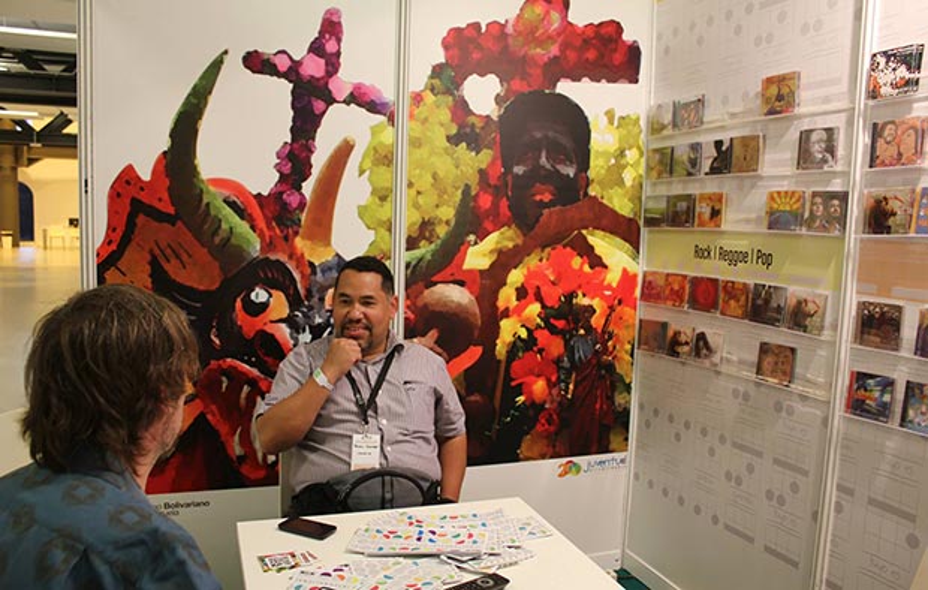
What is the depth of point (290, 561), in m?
1.756
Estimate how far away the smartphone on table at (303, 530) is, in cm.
193.9
